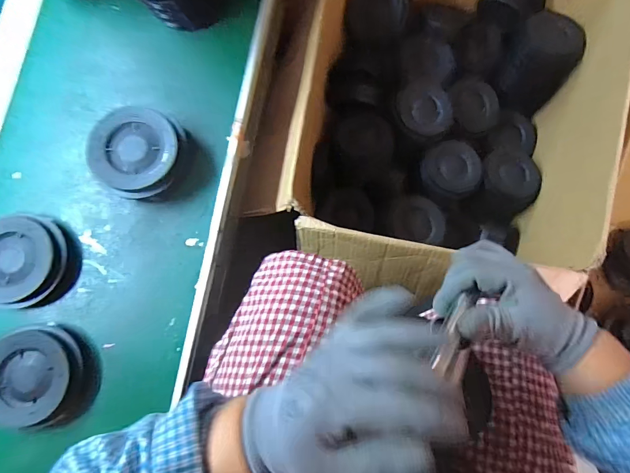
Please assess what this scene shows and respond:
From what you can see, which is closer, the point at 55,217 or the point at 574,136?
the point at 55,217

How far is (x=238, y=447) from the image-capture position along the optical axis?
0.238m

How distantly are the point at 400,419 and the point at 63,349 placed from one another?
44.1cm

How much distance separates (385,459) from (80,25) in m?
0.690

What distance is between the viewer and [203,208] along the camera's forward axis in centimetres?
50.4

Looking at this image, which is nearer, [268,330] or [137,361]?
[268,330]

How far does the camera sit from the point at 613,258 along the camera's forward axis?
2.591 ft

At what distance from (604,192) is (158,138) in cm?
62.2

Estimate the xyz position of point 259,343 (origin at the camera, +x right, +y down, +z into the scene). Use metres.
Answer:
(-0.056, 0.112, 0.380)

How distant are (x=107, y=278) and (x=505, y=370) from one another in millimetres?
498

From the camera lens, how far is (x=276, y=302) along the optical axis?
0.391 meters

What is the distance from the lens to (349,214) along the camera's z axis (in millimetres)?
728

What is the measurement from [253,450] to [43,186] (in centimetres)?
48.6

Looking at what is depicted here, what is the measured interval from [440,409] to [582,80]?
29.10 inches

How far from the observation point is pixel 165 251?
50.1cm

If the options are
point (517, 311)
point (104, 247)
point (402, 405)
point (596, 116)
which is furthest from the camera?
point (596, 116)

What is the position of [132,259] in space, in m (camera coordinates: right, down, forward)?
(-0.242, 0.032, 0.504)

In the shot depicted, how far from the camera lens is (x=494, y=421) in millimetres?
339

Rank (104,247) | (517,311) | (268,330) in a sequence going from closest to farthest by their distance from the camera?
(517,311)
(268,330)
(104,247)

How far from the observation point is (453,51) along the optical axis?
0.715 meters

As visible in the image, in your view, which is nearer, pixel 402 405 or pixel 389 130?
pixel 402 405

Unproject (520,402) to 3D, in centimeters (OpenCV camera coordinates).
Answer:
(20.8, 16.8, 34.3)

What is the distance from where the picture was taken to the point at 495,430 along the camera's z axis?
336 millimetres
